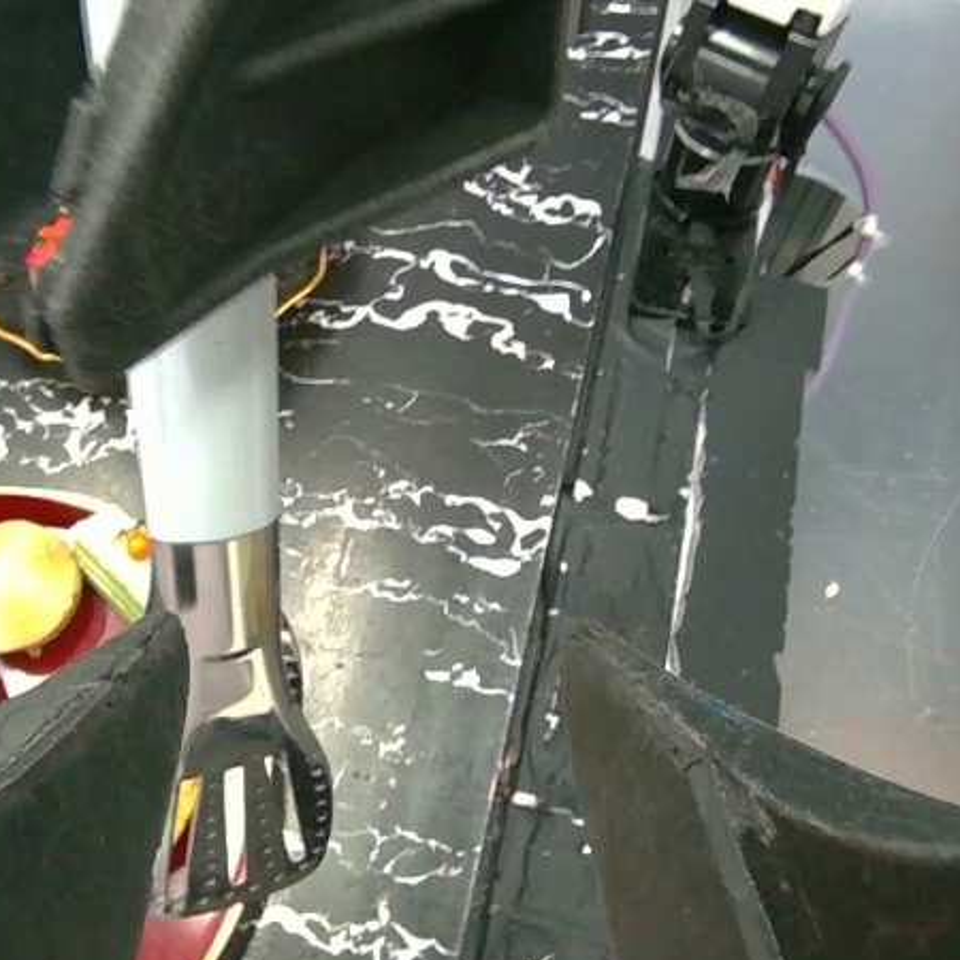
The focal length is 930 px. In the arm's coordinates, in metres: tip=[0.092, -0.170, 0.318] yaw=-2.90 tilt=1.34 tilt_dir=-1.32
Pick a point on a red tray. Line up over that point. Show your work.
Red tray: pixel (184, 944)
Spot straight below the gripper: (376, 859)
Error right in the image ~ -0.084 m
Error up in the image ~ -0.037 m
Image right, in the arm's axes = (cos(yaw), sin(yaw)) = (cos(-2.90), sin(-2.90)) = (-0.971, -0.239)
Image up, in the arm's axes = (-sin(yaw), cos(yaw)) = (0.239, -0.971)
Move = error right * image right + error up * image up = -0.084 * (-0.971, -0.239) + (-0.037) * (0.239, -0.971) = (0.073, 0.056) m
New position = tip + move = (0.092, -0.170) + (0.073, 0.056) = (0.165, -0.114) m
Length of the move = sqrt(0.073**2 + 0.056**2) = 0.092 m
Already lined up (within 0.02 m)? 0.092 >= 0.02, so no
